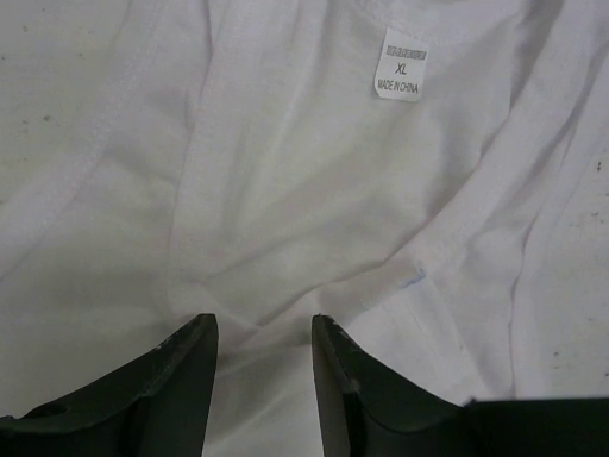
I'd like to know the width of the neck label. Roughly is fine.
0.02 m
Any idea how far the neck label @ column 401, row 64 is from the fabric @ column 297, row 183? Roughly is fine.
0.06 m
